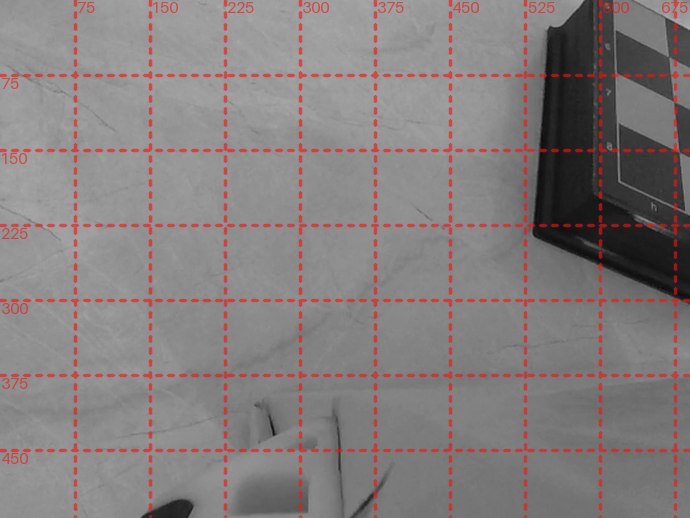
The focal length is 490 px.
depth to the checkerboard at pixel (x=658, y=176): 10 inches
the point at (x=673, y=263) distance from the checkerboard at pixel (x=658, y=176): 2 inches
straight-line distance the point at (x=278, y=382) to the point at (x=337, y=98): 6 inches
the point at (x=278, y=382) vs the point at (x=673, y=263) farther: The point at (x=673, y=263)
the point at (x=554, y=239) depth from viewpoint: 10 inches
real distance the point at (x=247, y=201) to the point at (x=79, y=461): 5 inches
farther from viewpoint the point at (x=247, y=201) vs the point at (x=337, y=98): The point at (x=337, y=98)
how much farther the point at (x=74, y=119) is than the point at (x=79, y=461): 2 inches
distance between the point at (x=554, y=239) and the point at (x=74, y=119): 9 inches
